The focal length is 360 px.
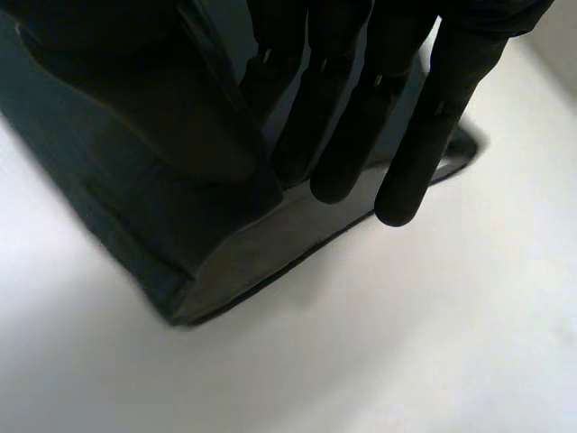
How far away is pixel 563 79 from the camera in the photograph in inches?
21.37

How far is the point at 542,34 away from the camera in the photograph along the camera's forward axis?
546 millimetres

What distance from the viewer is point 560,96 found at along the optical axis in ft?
1.739

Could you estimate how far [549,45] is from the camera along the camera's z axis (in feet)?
1.782

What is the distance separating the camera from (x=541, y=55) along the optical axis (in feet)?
1.819

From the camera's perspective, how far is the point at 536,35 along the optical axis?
0.551 m

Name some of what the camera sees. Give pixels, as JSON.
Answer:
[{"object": "cloth", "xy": [163, 217]}]

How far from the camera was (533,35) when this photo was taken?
1.816 feet

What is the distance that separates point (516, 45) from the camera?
0.548 m

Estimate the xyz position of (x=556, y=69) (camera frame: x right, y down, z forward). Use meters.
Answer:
(0.420, -0.222, 0.545)
